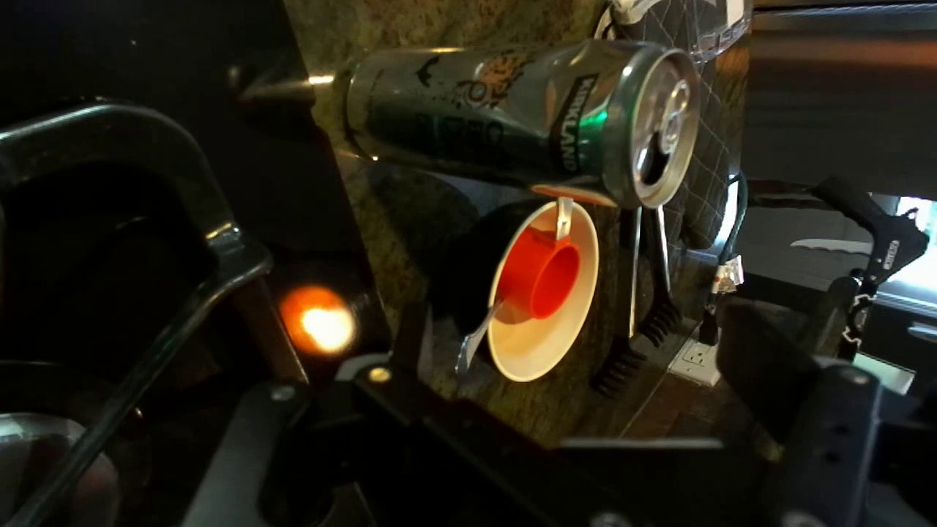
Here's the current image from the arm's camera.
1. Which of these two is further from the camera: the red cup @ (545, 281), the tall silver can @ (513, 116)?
The more distant is the red cup.
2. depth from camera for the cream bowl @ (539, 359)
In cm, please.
Roughly 34.0 cm.
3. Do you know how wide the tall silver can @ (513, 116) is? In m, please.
0.054 m
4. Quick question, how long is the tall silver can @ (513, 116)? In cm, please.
Best guess, 15.9 cm.
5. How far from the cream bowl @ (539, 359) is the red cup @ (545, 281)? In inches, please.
Straight line: 2.0 in.
